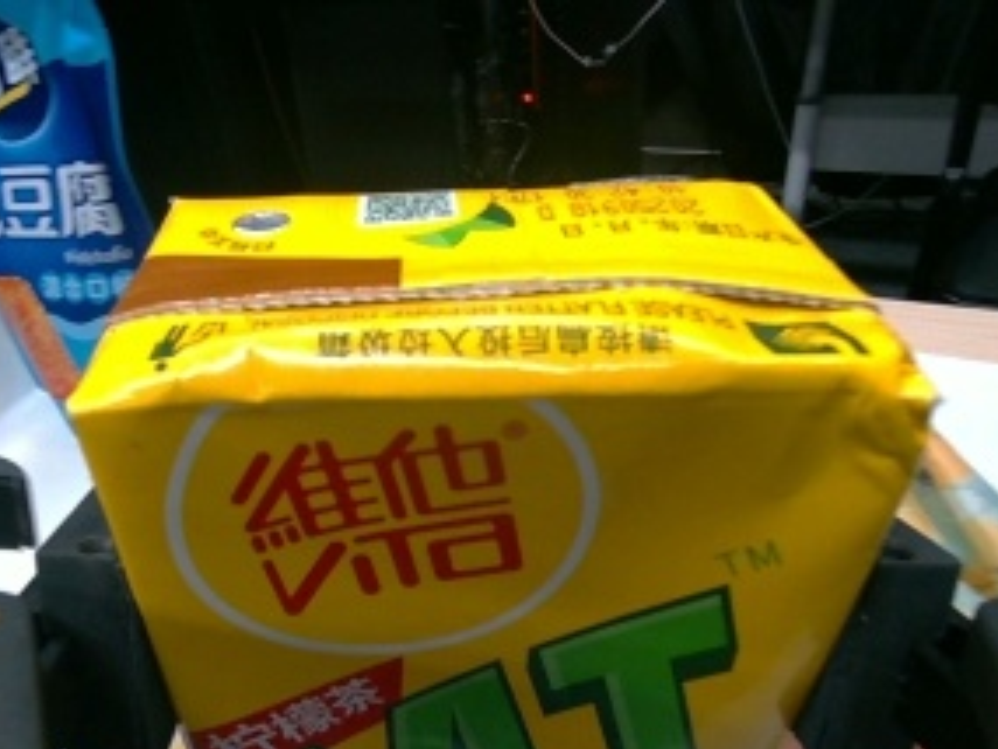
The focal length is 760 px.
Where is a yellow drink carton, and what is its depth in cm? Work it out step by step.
Position in the image: (502, 432)
Endpoints: (106, 509), (894, 509)
Apparent size = 894 − 106 = 788 px
Real size ≈ 6.0 cm
Distance from the camera = focal length × real size ÷ apparent size = 760 × 6.0 ÷ 788 = 5.8 cm
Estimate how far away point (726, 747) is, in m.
0.073
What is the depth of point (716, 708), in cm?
7.0
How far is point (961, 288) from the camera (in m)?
0.858
